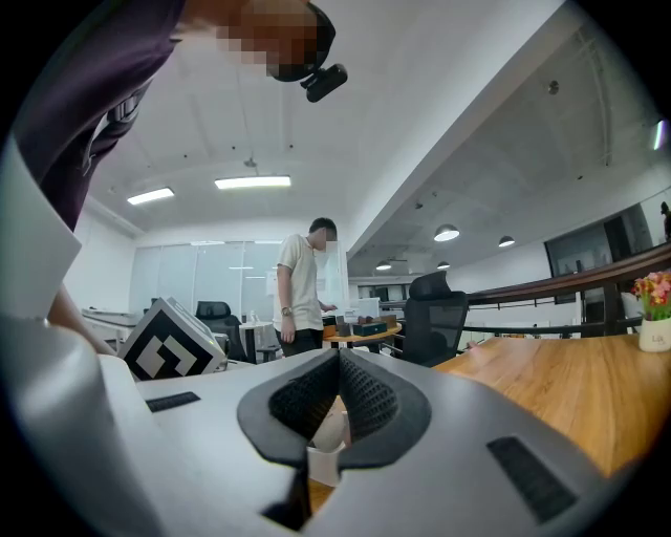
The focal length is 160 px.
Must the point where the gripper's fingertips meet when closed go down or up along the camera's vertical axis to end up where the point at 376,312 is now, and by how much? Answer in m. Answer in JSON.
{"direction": "down", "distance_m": 0.433}

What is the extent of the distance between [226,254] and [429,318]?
4.294m

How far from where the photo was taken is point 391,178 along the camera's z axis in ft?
5.766

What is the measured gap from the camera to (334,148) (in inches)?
104.75

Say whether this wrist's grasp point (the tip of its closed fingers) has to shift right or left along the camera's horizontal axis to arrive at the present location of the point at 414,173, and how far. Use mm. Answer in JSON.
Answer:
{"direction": "right", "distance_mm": 820}

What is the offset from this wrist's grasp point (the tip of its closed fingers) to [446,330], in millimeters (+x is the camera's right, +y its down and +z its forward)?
(641, 312, 663)

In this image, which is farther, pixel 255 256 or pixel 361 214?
pixel 255 256

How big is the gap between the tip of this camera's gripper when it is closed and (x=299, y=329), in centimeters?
111.2

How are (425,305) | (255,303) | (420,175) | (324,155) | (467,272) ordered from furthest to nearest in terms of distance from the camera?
(467,272)
(255,303)
(324,155)
(420,175)
(425,305)

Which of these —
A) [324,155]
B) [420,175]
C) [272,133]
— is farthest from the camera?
[324,155]

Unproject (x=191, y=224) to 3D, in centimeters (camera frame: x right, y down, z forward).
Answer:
(-409.9, -120.8, 349.4)

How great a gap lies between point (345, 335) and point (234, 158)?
149.05 inches

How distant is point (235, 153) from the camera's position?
245.9cm

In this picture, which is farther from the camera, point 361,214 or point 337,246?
point 337,246

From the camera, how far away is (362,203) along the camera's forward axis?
2.688 meters

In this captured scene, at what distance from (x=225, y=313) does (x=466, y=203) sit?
478.7 cm

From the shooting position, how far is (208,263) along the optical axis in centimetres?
339.9

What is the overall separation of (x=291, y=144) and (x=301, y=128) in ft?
1.216

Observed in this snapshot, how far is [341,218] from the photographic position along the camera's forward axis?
3953 millimetres

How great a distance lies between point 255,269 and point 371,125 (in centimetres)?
378.6

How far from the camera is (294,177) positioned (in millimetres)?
3231

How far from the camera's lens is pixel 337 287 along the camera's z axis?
3.662 meters

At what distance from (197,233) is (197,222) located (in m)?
0.333

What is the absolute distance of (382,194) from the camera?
2.006 m

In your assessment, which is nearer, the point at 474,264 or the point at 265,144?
the point at 265,144

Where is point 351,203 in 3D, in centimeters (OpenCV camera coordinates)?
(33.9, -136.3, 325.2)

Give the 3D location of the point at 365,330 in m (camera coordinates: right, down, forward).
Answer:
(0.242, 0.522, 1.240)
